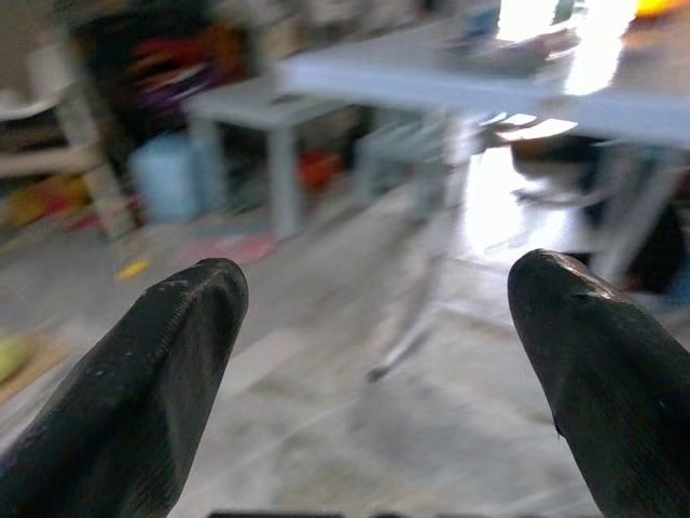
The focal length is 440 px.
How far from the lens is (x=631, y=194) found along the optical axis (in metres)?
0.961

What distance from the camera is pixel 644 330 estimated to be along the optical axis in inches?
2.59

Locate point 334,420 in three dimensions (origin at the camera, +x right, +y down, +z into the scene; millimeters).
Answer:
(-32, 352, 950)

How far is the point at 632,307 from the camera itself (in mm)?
74

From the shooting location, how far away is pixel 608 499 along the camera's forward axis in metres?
0.069

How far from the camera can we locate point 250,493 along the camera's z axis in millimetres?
834

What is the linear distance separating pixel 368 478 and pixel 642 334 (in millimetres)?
895

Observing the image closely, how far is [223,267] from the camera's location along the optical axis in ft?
0.317

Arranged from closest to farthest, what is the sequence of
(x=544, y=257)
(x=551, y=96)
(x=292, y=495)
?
(x=544, y=257) → (x=551, y=96) → (x=292, y=495)

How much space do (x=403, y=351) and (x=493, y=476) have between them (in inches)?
12.81

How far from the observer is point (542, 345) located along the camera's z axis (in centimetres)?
8.5

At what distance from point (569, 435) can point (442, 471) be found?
0.890 metres

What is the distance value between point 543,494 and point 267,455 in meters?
0.541

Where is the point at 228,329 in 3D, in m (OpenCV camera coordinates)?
(-0.025, 0.015, 0.091)

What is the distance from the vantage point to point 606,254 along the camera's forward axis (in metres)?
0.966

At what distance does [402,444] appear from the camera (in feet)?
2.977

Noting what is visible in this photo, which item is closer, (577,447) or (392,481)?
(577,447)

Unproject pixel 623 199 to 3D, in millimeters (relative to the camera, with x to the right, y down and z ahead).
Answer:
(628, -134, 1001)

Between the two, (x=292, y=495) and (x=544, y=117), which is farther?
(x=292, y=495)

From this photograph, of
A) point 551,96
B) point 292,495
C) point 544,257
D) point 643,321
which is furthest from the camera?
point 292,495

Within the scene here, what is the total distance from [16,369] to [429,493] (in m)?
1.001

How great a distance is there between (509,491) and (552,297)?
0.912m

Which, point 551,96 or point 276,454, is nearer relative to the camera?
point 551,96
